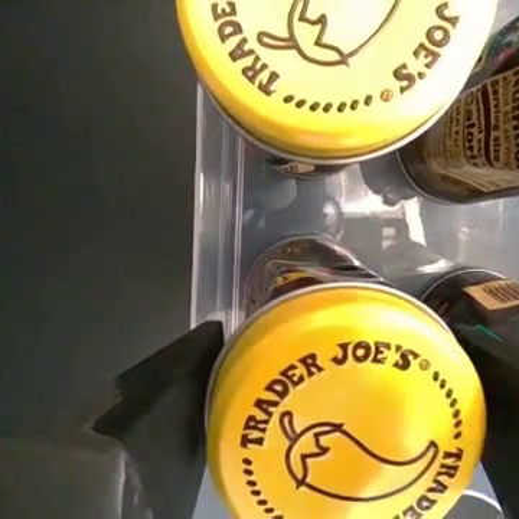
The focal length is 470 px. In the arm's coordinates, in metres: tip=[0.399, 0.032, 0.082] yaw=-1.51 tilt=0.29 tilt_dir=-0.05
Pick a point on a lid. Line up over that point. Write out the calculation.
Lid: at (348, 415)
Spot straight below the gripper: (339, 341)
Error right in the picture: about -0.002 m
Error up in the picture: about -0.005 m
Picture right, in the arm's axes = (cos(yaw), sin(yaw)) = (cos(-1.51), sin(-1.51)) = (0.061, -0.998)
Picture up, in the arm's axes = (-sin(yaw), cos(yaw)) = (0.998, 0.061)
Move = error right * picture right + error up * picture up = -0.002 * (0.061, -0.998) + (-0.005) * (0.998, 0.061) = (-0.005, 0.002) m
Goal = tip + move = (0.399, 0.032) + (-0.005, 0.002) = (0.394, 0.034) m
Distance to move = sqrt((-0.005)^2 + 0.002^2) = 0.005 m
Lined up before moving (within 0.02 m)? 0.005 < 0.02, so yes
